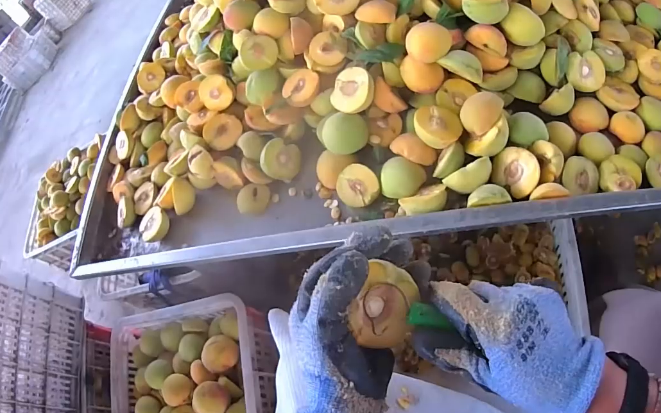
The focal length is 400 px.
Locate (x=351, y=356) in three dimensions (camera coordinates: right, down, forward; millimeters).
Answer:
(13, 97, 241)

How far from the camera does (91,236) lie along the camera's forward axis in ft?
2.44

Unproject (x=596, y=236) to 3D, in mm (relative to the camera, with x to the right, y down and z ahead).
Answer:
(623, 50, 771)

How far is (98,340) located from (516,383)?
95.1 centimetres

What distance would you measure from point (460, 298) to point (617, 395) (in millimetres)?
135

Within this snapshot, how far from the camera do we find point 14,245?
5.803 ft

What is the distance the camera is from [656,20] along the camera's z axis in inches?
19.38

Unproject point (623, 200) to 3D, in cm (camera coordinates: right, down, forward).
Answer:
(35.9, -2.0, 38.9)

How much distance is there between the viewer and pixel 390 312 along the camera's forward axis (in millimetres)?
268

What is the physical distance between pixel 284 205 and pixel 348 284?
36.1 cm

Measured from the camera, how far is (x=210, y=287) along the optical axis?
844mm

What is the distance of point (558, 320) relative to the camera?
22.3 cm

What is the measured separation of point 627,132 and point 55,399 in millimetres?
1191

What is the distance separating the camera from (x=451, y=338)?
240mm

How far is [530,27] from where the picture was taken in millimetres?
469

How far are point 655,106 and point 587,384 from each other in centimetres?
49.7

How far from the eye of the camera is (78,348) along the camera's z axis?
75.2cm

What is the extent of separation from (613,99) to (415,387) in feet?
1.63
